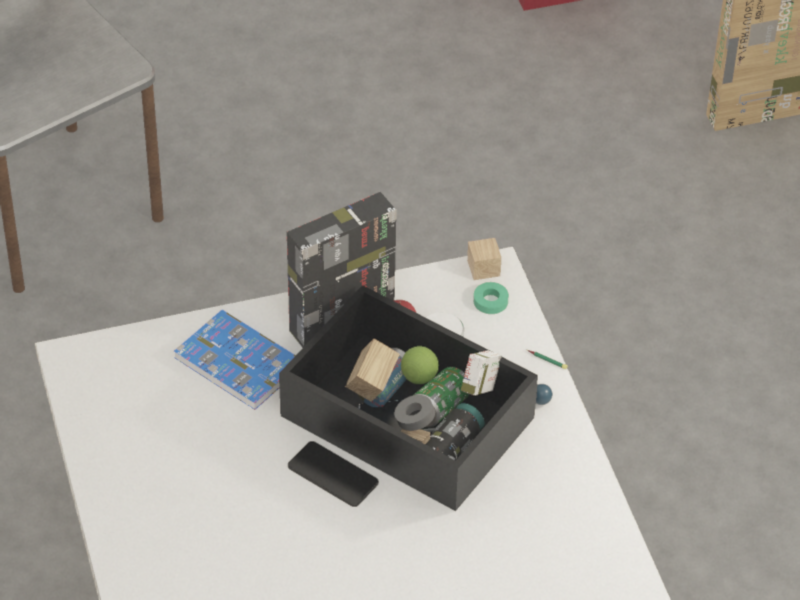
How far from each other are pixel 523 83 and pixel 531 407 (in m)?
1.856

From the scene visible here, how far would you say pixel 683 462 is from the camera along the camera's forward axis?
17.360ft

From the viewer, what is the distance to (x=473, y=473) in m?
4.284

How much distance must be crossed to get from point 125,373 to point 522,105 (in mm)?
1853

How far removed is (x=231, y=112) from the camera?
6.015 metres

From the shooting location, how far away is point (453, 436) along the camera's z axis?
4323 millimetres

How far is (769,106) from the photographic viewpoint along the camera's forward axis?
598.2 centimetres

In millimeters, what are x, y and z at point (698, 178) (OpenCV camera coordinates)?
(717, -292, 5883)

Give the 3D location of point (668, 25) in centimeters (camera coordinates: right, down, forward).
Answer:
(68.6, -70.1, 625.9)

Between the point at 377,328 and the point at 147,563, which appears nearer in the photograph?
the point at 147,563

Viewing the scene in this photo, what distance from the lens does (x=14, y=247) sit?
18.006 feet

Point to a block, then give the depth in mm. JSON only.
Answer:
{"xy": [372, 370], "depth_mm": 4336}

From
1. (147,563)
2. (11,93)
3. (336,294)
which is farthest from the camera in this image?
(11,93)

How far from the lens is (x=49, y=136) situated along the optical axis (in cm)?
594.8

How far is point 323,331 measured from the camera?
4413mm

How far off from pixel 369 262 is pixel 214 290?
3.926 feet

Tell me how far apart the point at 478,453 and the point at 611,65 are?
211.4 cm
